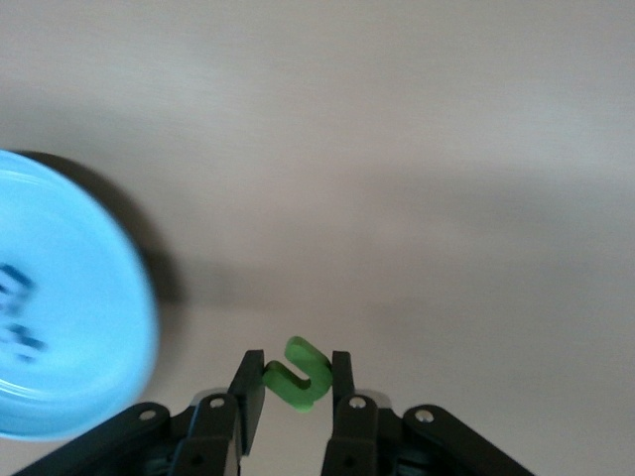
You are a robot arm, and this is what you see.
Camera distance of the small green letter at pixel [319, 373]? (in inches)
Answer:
6 inches
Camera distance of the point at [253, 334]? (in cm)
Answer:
26 centimeters
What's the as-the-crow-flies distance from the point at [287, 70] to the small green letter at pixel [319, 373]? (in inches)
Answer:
7 inches
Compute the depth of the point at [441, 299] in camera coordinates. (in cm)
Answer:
25 centimeters
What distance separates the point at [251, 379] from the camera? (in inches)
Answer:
5 inches
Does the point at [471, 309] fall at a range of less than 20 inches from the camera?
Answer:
Yes
